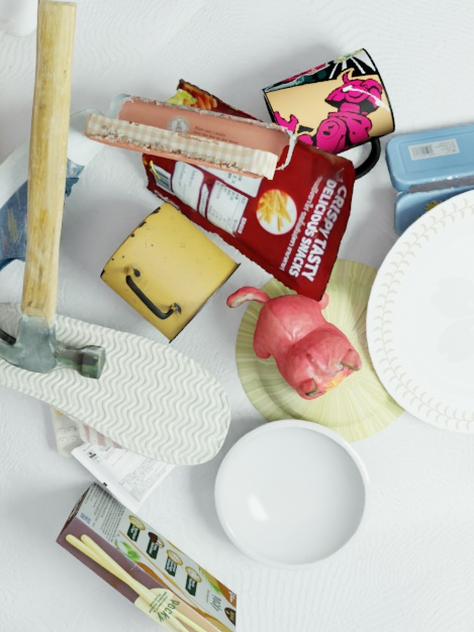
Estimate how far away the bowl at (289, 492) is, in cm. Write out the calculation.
Endpoints: (214, 492), (366, 492)
Actual size: about 14.9 cm
Size in the image = 366 - 214 = 152 px
Focal length: about 930 px
Distance = focal length * actual size / size in the image = 930 * 14.9 / 152 = 91.2 cm
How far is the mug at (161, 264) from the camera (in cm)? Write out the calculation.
Endpoints: (202, 230), (133, 308)
Actual size: about 9.6 cm
Size in the image = sqrt((202 - 133)^2 + (308 - 230)^2) = 104 px
Distance = focal length * actual size / size in the image = 930 * 9.6 / 104 = 85.8 cm
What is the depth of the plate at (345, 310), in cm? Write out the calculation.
Endpoints: (348, 260), (348, 441)
Actual size: about 17.5 cm
Size in the image = 441 - 260 = 181 px
Distance = focal length * actual size / size in the image = 930 * 17.5 / 181 = 89.9 cm
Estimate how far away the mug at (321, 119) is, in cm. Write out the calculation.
Endpoints: (313, 67), (359, 178)
Actual size: about 11.1 cm
Size in the image = sqrt((359 - 313)^2 + (178 - 67)^2) = 120 px
Distance = focal length * actual size / size in the image = 930 * 11.1 / 120 = 86.0 cm
